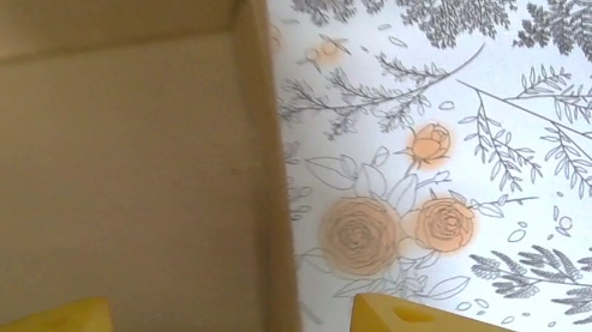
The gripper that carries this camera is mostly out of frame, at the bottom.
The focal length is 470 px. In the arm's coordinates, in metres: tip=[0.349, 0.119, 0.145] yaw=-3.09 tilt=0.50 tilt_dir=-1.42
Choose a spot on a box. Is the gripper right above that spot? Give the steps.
Box: at (59, 137)
Spot straight below the gripper: (245, 228)
Gap right in the picture ≈ -0.093 m
Gap up in the picture ≈ 0.048 m
Picture right, in the arm's axes = (cos(yaw), sin(yaw)) = (cos(-3.09), sin(-3.09)) = (-0.999, -0.052)
Picture up, in the arm's axes = (-sin(yaw), cos(yaw)) = (0.052, -0.999)
Move = gap right × picture right + gap up × picture up = -0.093 × (-0.999, -0.052) + 0.048 × (0.052, -0.999) = (0.095, -0.043) m
New position = tip + move = (0.349, 0.119) + (0.095, -0.043) = (0.444, 0.076) m
Distance to move = √(0.095² + (-0.043)²) = 0.104 m
Lined up (within 0.02 m)? 0.104 ≥ 0.02, so no
